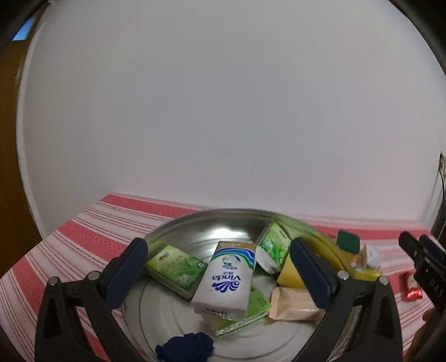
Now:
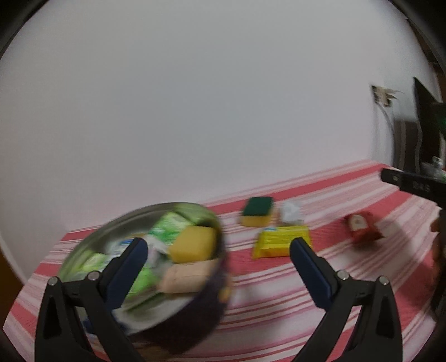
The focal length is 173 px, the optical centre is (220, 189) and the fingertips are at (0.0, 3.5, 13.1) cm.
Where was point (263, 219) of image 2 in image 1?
[352, 257]
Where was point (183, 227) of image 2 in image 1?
[287, 245]
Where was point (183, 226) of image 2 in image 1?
[287, 244]
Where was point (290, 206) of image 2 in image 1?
[371, 250]
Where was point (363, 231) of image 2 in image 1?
[414, 289]
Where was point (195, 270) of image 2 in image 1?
[309, 298]
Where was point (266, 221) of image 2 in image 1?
[353, 258]
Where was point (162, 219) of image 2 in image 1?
[271, 231]
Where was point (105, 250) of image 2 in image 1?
[181, 242]
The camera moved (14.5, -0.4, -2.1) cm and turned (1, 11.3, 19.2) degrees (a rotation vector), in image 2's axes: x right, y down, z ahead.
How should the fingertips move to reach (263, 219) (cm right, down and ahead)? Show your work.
Same point in image 1: (352, 257)
Lens distortion: too large to triangulate
Depth by eye ≈ 29.3 cm
Right of the camera ≈ 7.6 cm
Down from the camera ≈ 5.4 cm
From the fingertips = (right, down, depth) − fingertips = (7.6, 5.4, 29.3) − (0.0, 3.5, 13.1) = (7.6, 1.9, 16.2) cm
Is that point where the fingertips would close? no
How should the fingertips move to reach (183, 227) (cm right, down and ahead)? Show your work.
Same point in image 1: (287, 245)
Lens distortion: too large to triangulate
Depth by eye ≈ 25.9 cm
Right of the camera ≈ -5.7 cm
Down from the camera ≈ 6.0 cm
From the fingertips = (right, down, depth) − fingertips = (-5.7, 6.0, 25.9) − (0.0, 3.5, 13.1) = (-5.7, 2.5, 12.8) cm
Is that point where the fingertips would close? no
